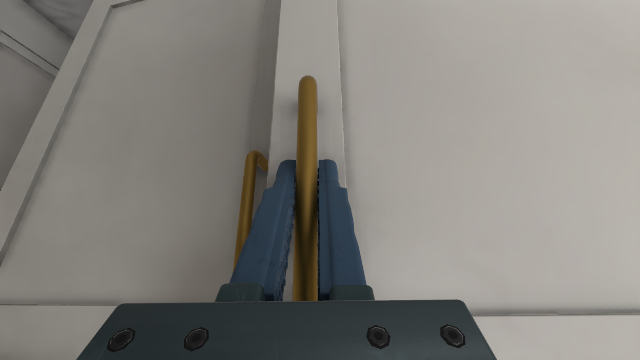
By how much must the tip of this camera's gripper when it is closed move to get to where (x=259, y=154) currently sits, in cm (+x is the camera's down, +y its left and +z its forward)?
(-2.0, 5.4, 9.6)

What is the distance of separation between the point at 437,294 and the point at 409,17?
0.805 ft

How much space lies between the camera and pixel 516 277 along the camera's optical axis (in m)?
0.161

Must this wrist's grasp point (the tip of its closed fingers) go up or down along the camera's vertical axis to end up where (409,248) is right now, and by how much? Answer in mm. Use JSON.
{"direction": "down", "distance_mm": 50}

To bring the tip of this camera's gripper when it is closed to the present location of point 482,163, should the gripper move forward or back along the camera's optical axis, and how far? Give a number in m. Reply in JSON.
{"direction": "forward", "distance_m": 0.023}

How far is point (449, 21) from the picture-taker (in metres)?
0.249

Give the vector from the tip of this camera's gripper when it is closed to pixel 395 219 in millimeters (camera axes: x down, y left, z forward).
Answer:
(32, -59, 8)

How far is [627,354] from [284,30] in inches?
12.51

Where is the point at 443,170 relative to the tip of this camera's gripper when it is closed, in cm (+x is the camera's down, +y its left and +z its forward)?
(-0.1, -9.7, 2.2)

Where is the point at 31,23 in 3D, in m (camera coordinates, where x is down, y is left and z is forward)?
(-0.403, 0.742, 0.670)

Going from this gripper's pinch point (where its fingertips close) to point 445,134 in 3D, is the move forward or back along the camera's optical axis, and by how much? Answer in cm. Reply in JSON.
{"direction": "forward", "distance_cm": 3.3}

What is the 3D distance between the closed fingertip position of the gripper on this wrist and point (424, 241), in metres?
0.089

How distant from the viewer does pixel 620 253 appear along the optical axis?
0.544 feet

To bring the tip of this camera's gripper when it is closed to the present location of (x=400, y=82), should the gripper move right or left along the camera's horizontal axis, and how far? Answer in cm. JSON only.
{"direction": "right", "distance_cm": 7.6}

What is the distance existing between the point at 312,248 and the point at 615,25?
1.157 feet

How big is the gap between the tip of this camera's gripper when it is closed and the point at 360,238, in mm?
56

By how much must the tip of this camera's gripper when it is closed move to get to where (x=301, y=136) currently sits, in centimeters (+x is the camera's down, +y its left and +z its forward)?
(-1.9, 0.3, -2.2)

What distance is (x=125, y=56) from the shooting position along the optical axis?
1.474 feet

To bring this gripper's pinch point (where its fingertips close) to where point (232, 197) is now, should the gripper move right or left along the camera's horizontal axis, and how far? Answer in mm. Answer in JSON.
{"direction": "left", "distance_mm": 92}

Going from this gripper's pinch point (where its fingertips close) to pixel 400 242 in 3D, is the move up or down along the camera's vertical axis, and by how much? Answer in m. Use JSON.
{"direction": "down", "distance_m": 0.046}
